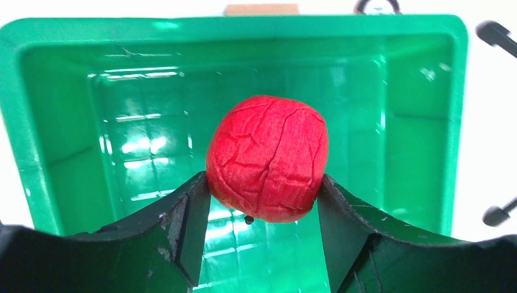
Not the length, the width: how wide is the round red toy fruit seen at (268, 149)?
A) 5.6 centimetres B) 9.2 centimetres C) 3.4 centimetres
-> A) 5.6 centimetres
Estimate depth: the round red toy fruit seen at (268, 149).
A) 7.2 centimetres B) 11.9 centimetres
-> B) 11.9 centimetres
